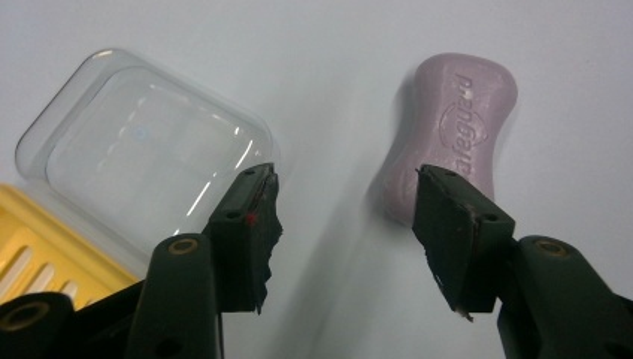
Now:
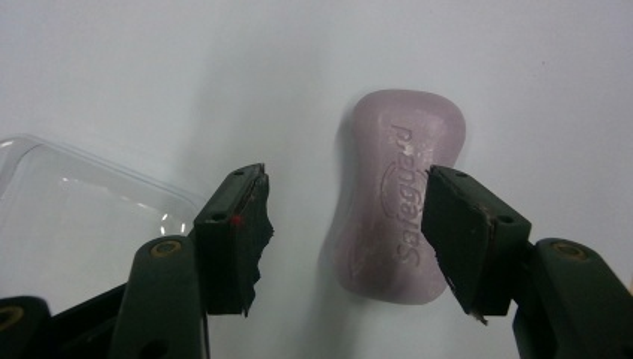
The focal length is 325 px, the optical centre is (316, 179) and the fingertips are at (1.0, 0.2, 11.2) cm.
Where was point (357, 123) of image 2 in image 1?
[420, 76]
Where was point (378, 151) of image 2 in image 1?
[440, 93]
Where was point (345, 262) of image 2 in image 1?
[398, 184]
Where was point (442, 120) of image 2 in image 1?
[500, 76]
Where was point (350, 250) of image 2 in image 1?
[404, 173]
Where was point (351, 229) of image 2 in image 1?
[407, 157]
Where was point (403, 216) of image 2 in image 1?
[458, 147]
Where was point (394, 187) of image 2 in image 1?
[453, 123]
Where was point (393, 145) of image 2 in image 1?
[455, 89]
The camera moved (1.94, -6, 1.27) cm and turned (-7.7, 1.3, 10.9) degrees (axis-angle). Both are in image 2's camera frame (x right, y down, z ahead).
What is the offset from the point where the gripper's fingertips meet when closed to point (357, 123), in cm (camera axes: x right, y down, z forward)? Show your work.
In image 1: (420, 76)
Lens distortion: small
Corrected for the turn = (420, 76) rotated by (7.7, -1.3, -10.9) degrees = (391, 8)
Parallax in y = 8 - 123 = -115 px
Pixels from centre = 8 - 179 = -171 px
Depth = (focal length * move down - pixels from centre * move ahead) / parallax = (325 * (-6) - (-171) * 1.27) / (-115) = (-1950 - (-217.17)) / (-115) = -1732.83 / (-115) = 15.1 cm
Right of the camera = (x - centre x) * depth / focal length = (357 - 316) * 15.1 / 325 = 1.9 cm
Down from the camera = (y - centre y) * depth / focal length = (123 - 179) * 15.1 / 325 = -2.6 cm
From the fingertips = (right, down, depth) - fingertips = (1.9, -2.6, 15.1) - (1.0, 0.2, 11.2) = (0.9, -2.8, 3.9) cm
If I closed now, would that point be between the fingertips? no
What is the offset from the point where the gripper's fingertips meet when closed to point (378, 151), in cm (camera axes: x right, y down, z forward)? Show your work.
In image 1: (440, 93)
Lens distortion: small
Corrected for the turn = (440, 93) rotated by (7.7, -1.3, -10.9) degrees = (414, 23)
Parallax in y = 23 - 151 = -128 px
Pixels from centre = 23 - 179 = -156 px
Depth = (focal length * move down - pixels from centre * move ahead) / parallax = (325 * (-6) - (-156) * 1.27) / (-128) = (-1950 - (-198.12)) / (-128) = -1751.88 / (-128) = 13.7 cm
Right of the camera = (x - centre x) * depth / focal length = (378 - 316) * 13.7 / 325 = 2.6 cm
Down from the camera = (y - centre y) * depth / focal length = (151 - 179) * 13.7 / 325 = -1.2 cm
From the fingertips = (right, down, depth) - fingertips = (2.6, -1.2, 13.7) - (1.0, 0.2, 11.2) = (1.6, -1.4, 2.5) cm
If I closed now, would that point be between the fingertips? no
